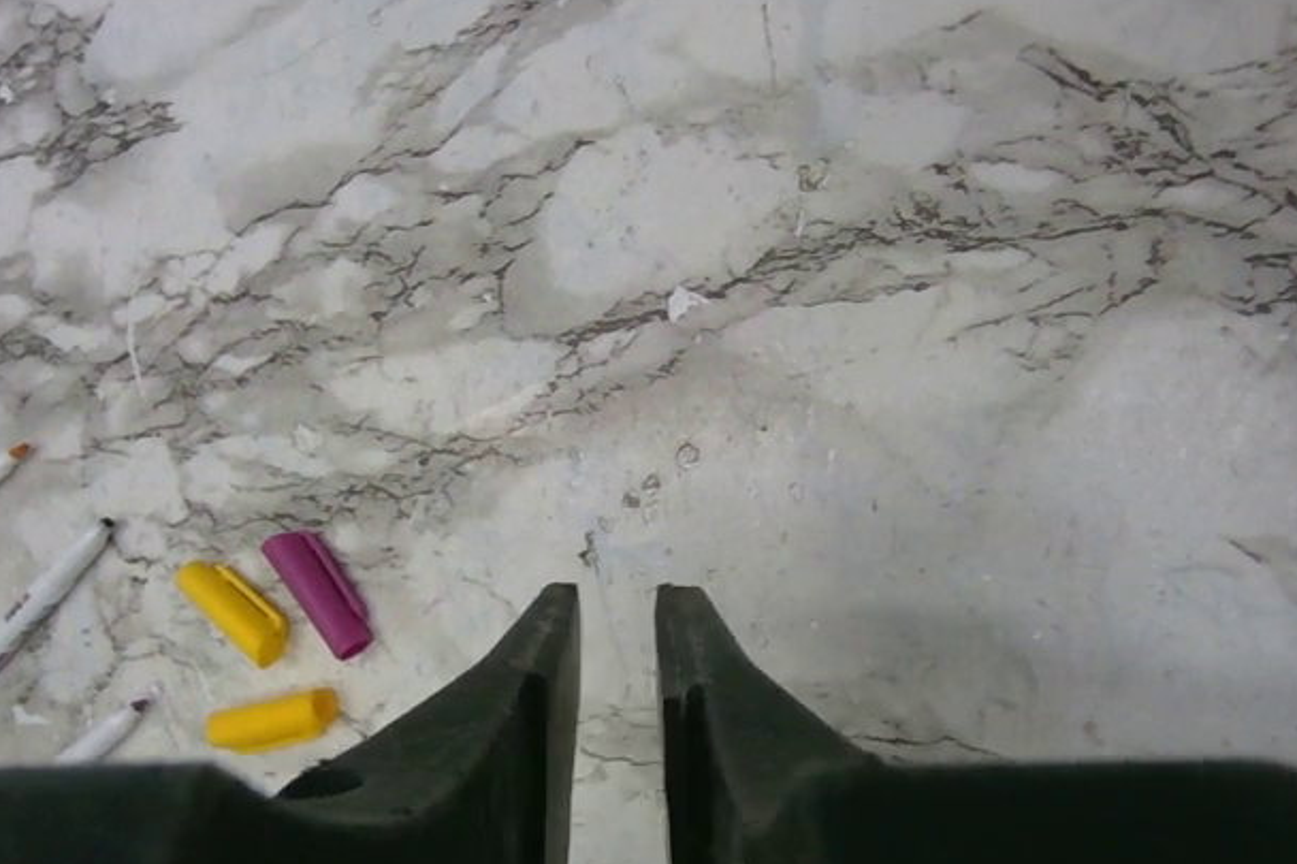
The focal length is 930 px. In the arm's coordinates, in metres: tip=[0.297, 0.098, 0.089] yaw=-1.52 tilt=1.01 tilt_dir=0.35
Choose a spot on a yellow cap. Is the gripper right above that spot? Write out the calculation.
Yellow cap: pixel (214, 587)
Going straight down, the gripper lands at: (766, 584)
Offset right in the picture ≈ -0.168 m
Offset up in the picture ≈ -0.003 m
Picture right, in the arm's axes = (cos(yaw), sin(yaw)) = (cos(-1.52), sin(-1.52)) = (0.051, -0.999)
Picture up, in the arm's axes = (-sin(yaw), cos(yaw)) = (0.999, 0.051)
Move = offset right × picture right + offset up × picture up = -0.168 × (0.051, -0.999) + (-0.003) × (0.999, 0.051) = (-0.012, 0.168) m
Target = tip + move = (0.297, 0.098) + (-0.012, 0.168) = (0.285, 0.266) m
Length of the move = √((-0.012)² + 0.168²) = 0.168 m
Lined up (within 0.02 m)? 0.168 ≥ 0.02, so no
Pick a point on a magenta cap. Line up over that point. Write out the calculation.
Magenta cap: pixel (295, 551)
Going straight down, the gripper lands at: (766, 584)
Offset right in the picture ≈ -0.136 m
Offset up in the picture ≈ 0.008 m
Picture right, in the arm's axes = (cos(yaw), sin(yaw)) = (cos(-1.52), sin(-1.52)) = (0.051, -0.999)
Picture up, in the arm's axes = (-sin(yaw), cos(yaw)) = (0.999, 0.051)
Move = offset right × picture right + offset up × picture up = -0.136 × (0.051, -0.999) + 0.008 × (0.999, 0.051) = (0.001, 0.136) m
Target = tip + move = (0.297, 0.098) + (0.001, 0.136) = (0.298, 0.234) m
Length of the move = √(0.001² + 0.136²) = 0.136 m
Lined up to begin with (within 0.02 m)? 0.136 ≥ 0.02, so no
